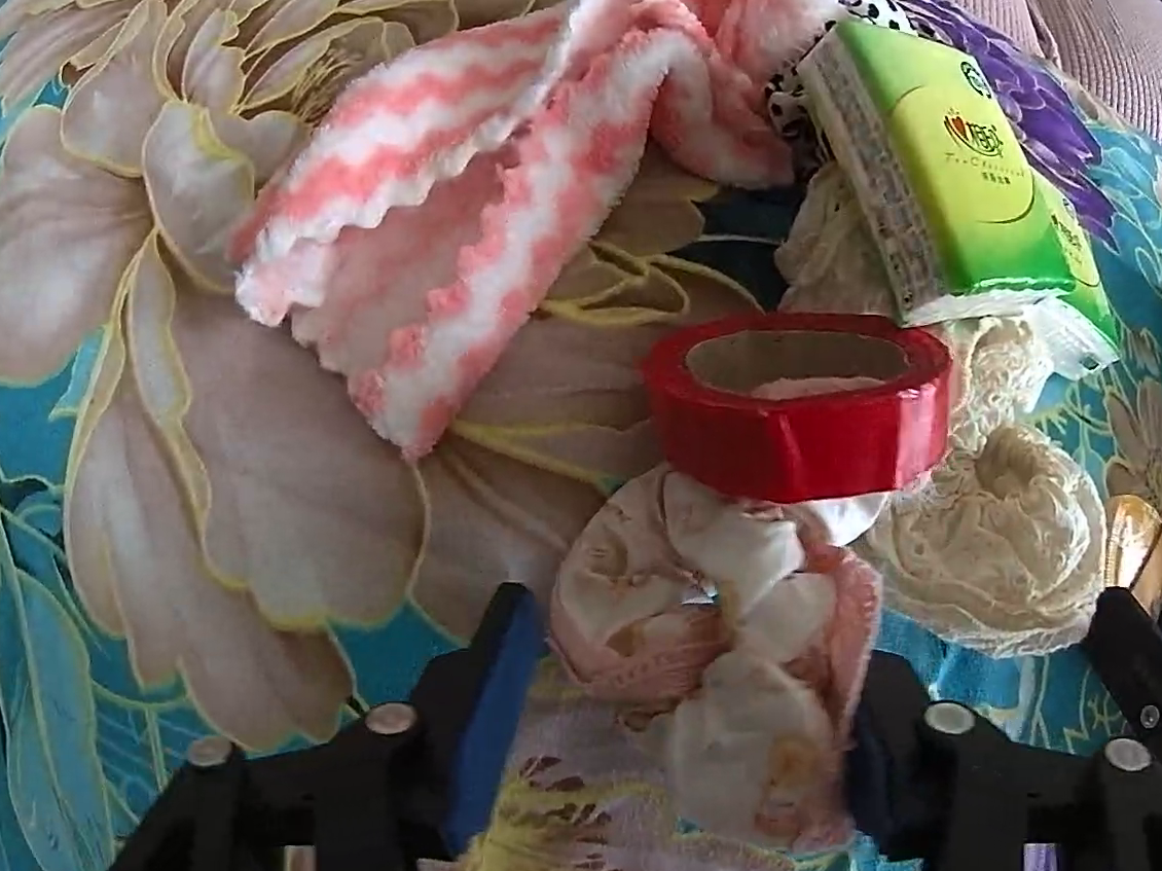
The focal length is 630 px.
The spot occupied by the pink zigzag cloth at x=450, y=183 is where the red tape roll at x=879, y=433 needs to end up; what move in the camera's left/right, up/down and forward/back directions gets it there? Use m.
=> left by 0.076, then up by 0.052, then forward by 0.031
With an aperture of 0.1 metres, is the gripper too narrow for the red tape roll? Yes or no?
=> No.
